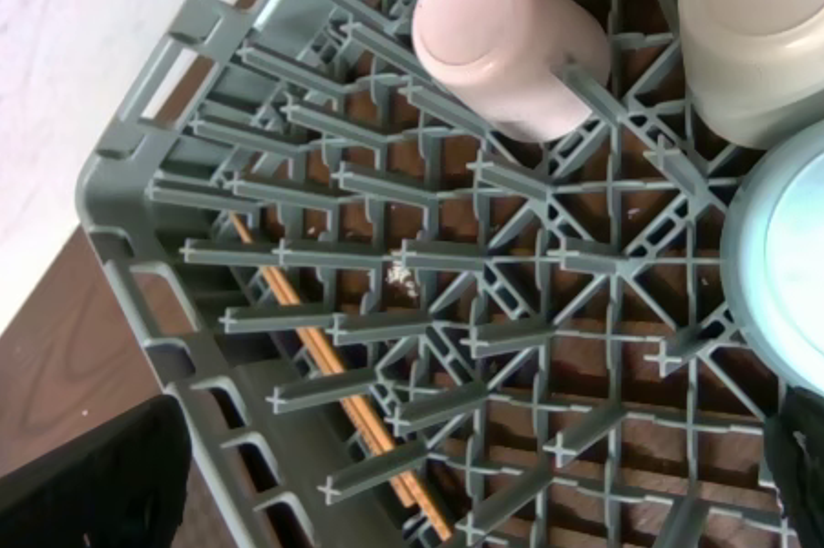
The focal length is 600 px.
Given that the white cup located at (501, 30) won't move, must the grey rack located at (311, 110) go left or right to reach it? Right.
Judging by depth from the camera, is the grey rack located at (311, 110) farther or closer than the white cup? Farther.
